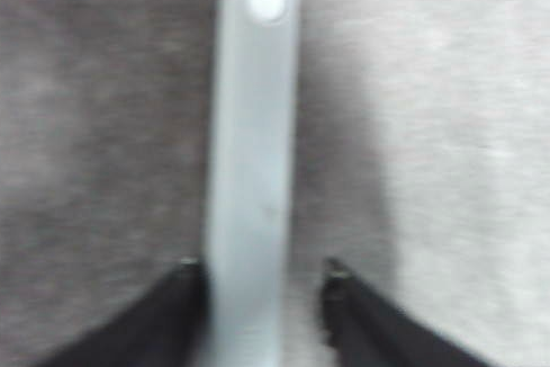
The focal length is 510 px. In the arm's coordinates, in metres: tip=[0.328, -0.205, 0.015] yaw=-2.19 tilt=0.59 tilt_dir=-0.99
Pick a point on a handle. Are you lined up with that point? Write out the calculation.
Handle: at (253, 184)
Where the gripper would land: (261, 276)
Gap right in the picture: about -0.006 m
Gap up in the picture: about 0.021 m
Picture right, in the arm's axes = (cos(yaw), sin(yaw)) = (cos(-2.19), sin(-2.19)) = (-0.580, -0.814)
Picture up, in the arm's axes = (-sin(yaw), cos(yaw)) = (0.814, -0.580)
Move = gap right * picture right + gap up * picture up = -0.006 * (-0.580, -0.814) + 0.021 * (0.814, -0.580) = (0.021, -0.007) m
Goal = tip + move = (0.328, -0.205) + (0.021, -0.007) = (0.349, -0.212) m
Distance to move = sqrt(0.021^2 + (-0.007)^2) = 0.022 m
Lined up (within 0.02 m)? 0.022 >= 0.02, so no
